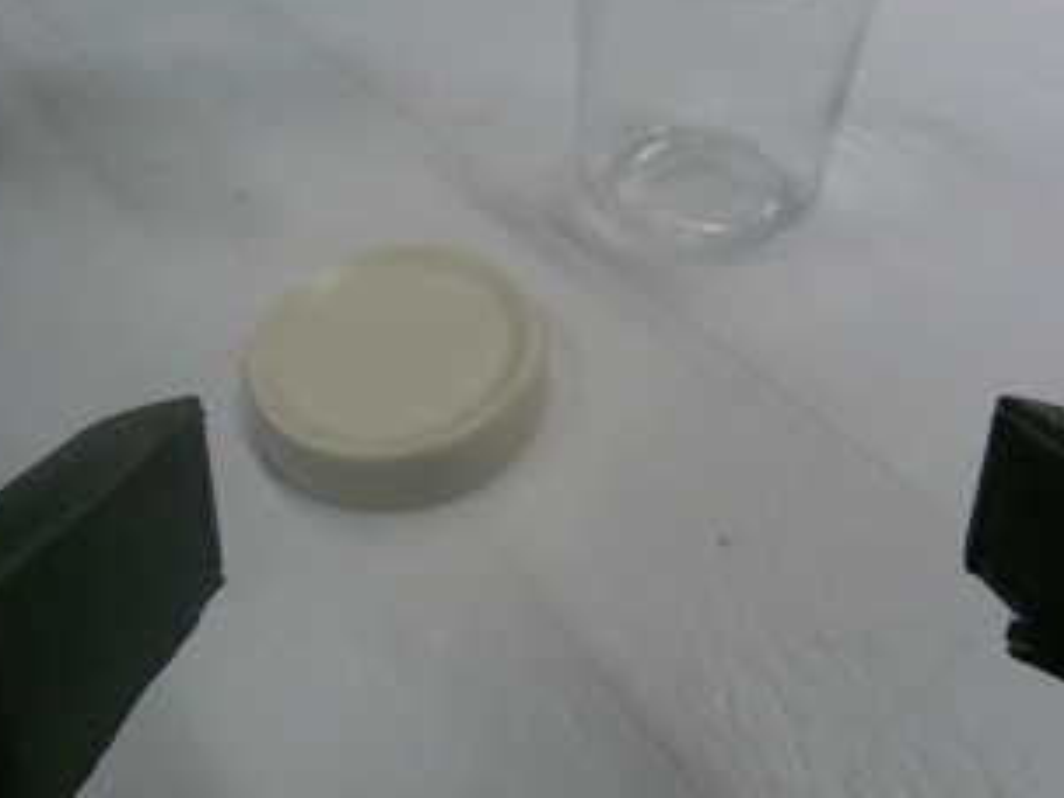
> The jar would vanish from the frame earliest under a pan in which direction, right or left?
left
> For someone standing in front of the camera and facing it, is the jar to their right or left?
left
